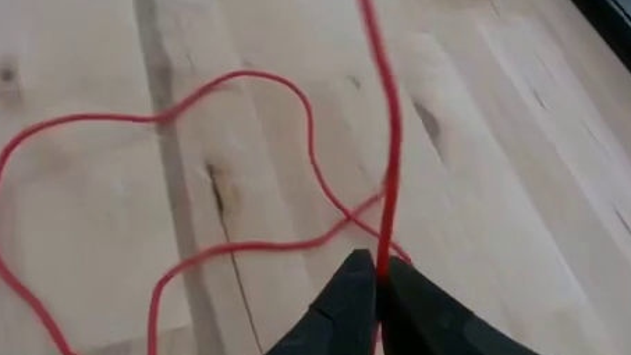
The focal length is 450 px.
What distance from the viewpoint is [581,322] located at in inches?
7.68

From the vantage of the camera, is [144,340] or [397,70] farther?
[397,70]

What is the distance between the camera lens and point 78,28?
203 mm

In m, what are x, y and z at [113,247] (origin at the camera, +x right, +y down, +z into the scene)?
(-0.068, 0.024, 0.154)

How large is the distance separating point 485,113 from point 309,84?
10.7 cm

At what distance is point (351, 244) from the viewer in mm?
183

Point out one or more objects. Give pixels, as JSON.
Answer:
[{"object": "thin red wire-like cord", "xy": [393, 114]}]

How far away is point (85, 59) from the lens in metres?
0.195

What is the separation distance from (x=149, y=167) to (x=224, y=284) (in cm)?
5.5

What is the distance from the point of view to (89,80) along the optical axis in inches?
7.46

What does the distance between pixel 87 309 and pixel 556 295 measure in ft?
0.627

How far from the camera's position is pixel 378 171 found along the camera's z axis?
209 mm

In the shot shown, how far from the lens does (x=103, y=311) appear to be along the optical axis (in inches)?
5.58

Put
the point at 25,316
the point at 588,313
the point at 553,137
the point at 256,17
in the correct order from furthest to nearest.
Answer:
the point at 553,137 → the point at 256,17 → the point at 588,313 → the point at 25,316

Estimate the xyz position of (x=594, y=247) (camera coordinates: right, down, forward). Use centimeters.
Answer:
(14.5, 3.6, 22.5)

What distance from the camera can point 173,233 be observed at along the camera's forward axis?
0.163 meters

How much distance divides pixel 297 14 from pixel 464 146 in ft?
0.388
